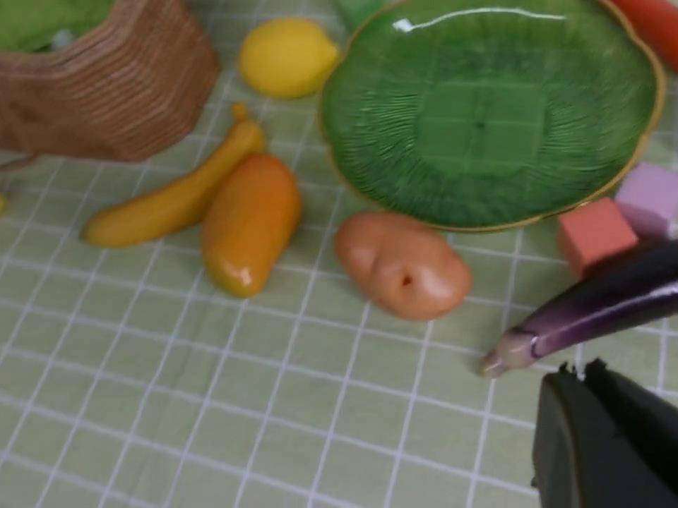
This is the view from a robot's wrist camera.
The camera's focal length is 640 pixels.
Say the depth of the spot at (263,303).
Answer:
Close to 0.490 m.
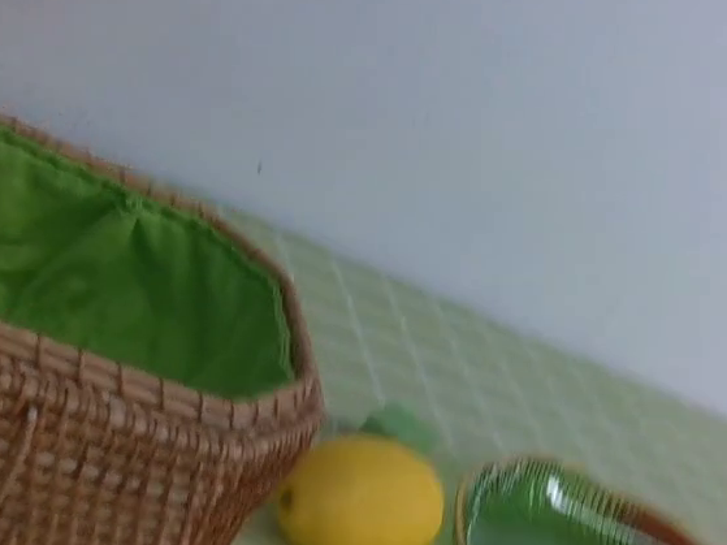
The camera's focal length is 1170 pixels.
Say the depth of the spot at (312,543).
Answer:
Close to 0.555 m.
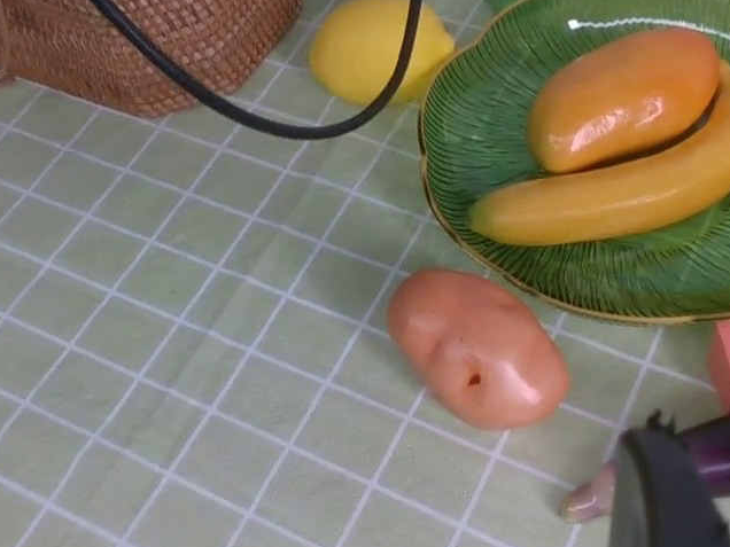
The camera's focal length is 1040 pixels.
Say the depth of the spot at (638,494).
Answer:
Close to 0.097 m.
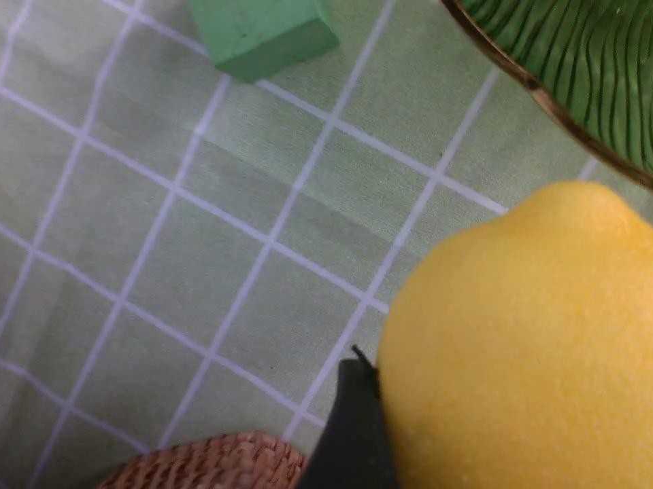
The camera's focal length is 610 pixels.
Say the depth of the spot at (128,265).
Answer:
Close to 0.237 m.
